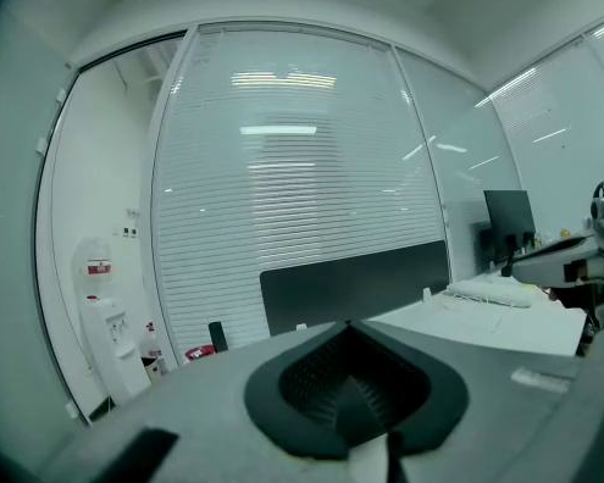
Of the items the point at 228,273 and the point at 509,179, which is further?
the point at 509,179

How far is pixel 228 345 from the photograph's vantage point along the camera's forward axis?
1.968 feet

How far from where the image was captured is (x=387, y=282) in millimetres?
638

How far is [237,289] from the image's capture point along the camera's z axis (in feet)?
2.026

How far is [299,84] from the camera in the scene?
677 mm

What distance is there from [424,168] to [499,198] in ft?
1.583

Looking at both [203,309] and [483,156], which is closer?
[203,309]

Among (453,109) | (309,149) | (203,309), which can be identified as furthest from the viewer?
(453,109)

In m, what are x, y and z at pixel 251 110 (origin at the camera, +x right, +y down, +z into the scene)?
(-0.220, -0.518, 0.650)

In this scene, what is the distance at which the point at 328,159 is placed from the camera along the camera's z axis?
67.6cm

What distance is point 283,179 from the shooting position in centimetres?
65.3

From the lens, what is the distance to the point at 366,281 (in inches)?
24.76

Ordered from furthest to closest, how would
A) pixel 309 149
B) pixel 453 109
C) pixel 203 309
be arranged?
pixel 453 109 → pixel 309 149 → pixel 203 309

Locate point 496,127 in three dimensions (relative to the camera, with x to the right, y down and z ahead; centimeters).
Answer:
(161.1, -99.8, 86.7)

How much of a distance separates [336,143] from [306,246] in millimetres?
435

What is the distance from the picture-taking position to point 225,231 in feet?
2.044

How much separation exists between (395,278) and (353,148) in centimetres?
56.3

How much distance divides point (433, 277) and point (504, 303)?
310 mm

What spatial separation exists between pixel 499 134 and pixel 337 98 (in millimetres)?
1545

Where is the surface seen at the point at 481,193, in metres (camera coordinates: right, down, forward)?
(1.087, -0.296, 0.782)

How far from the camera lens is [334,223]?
666mm

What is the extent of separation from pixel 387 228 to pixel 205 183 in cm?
70.8
